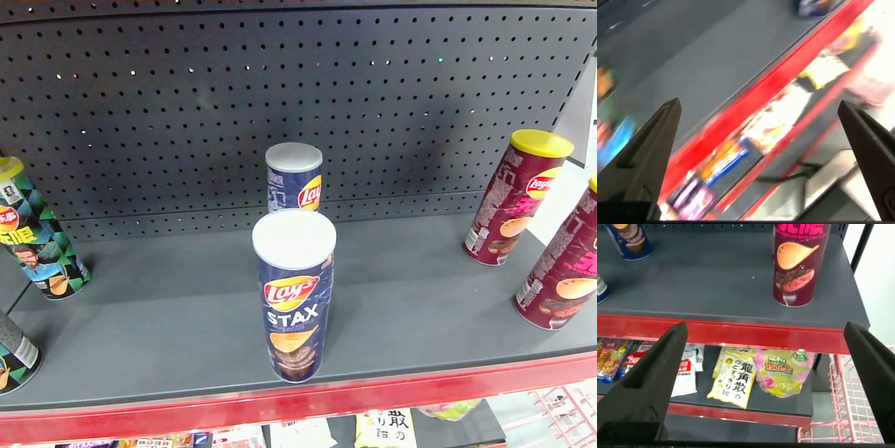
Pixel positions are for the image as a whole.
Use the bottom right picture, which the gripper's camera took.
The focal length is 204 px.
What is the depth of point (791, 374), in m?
0.575
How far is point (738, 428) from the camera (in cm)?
99.2
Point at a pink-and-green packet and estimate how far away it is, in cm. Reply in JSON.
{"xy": [782, 370], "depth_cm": 57.9}
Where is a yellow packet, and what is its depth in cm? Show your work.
Position in the image: (737, 376)
Edges: (718, 372), (752, 383)
Size in pixels = sqrt((752 - 718)^2 + (383 - 372)^2) = 36 px
Real size: about 12.2 cm
Distance = focal length * real size / size in pixels = 204 * 12.2 / 36 = 69.1 cm
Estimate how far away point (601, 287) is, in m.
0.346
